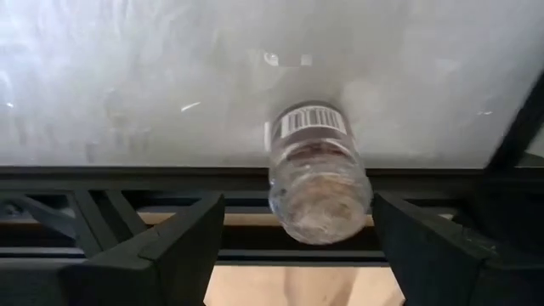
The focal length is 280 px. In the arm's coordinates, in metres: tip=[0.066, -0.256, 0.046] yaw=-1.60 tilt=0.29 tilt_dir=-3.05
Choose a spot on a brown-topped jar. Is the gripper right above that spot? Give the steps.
Brown-topped jar: pixel (320, 198)
Where the gripper would land: (300, 204)
Gap right in the picture ≈ 0.007 m
Gap up in the picture ≈ 0.009 m
Picture right, in the arm's axes = (cos(yaw), sin(yaw)) = (cos(-1.60), sin(-1.60)) = (-0.029, -1.000)
Picture up, in the arm's axes = (-sin(yaw), cos(yaw)) = (1.000, -0.029)
Move = gap right × picture right + gap up × picture up = 0.007 × (-0.029, -1.000) + 0.009 × (1.000, -0.029) = (0.009, -0.007) m
Target = tip + move = (0.066, -0.256) + (0.009, -0.007) = (0.075, -0.263) m
Distance to move = √(0.009² + (-0.007)²) = 0.011 m
Lined up (within 0.02 m)? 0.011 < 0.02, so yes
